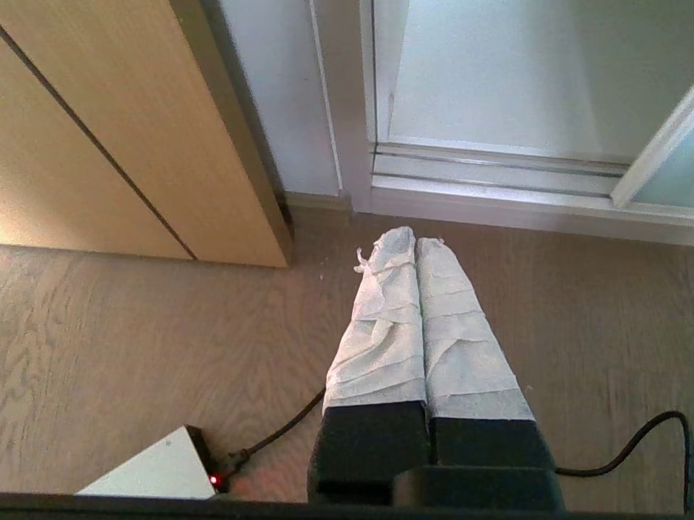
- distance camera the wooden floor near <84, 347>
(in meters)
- 0.729 meters
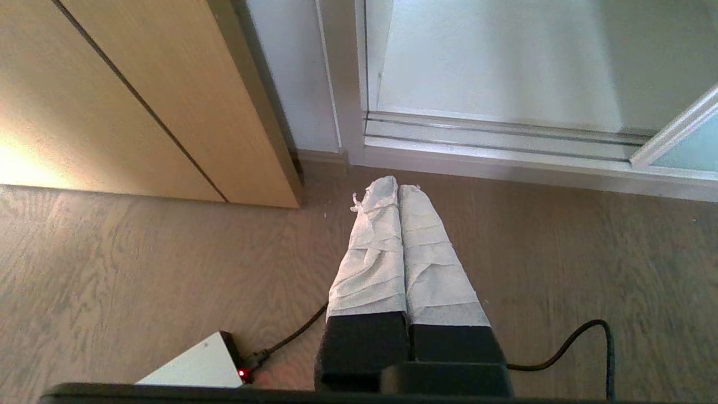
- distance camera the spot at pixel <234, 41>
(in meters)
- 0.406 meters
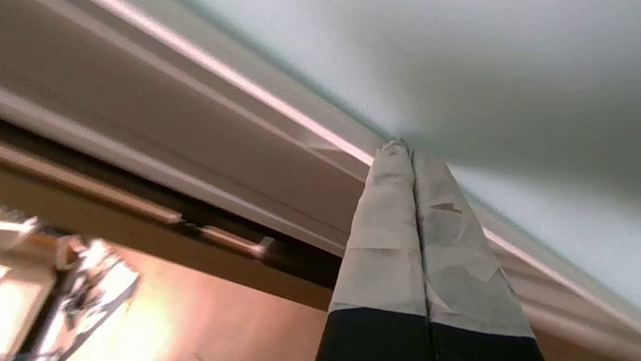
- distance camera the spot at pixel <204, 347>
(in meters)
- 1.709 meters
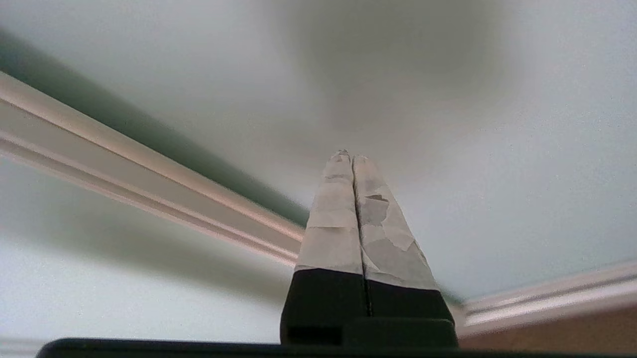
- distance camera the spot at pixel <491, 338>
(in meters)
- 0.664 meters
